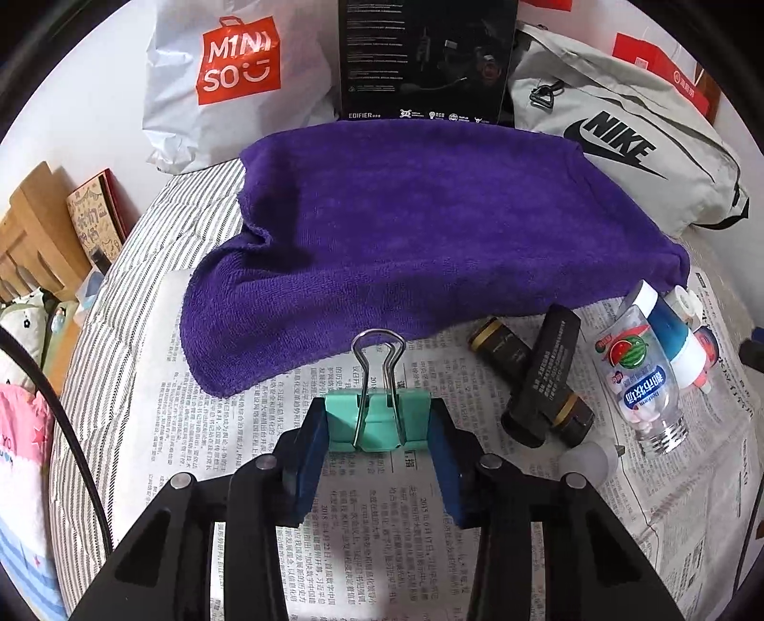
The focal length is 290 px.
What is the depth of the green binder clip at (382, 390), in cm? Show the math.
Physical span ≈ 3.7 cm
Endpoints: (334, 390), (426, 390)
Apparent span = 426 − 334 = 92 px
Depth = focal length × physical span / apparent span = 290 × 3.7 / 92 = 11.7 cm
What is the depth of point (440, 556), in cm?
8.9
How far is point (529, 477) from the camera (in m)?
0.070
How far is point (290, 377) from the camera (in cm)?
13.3
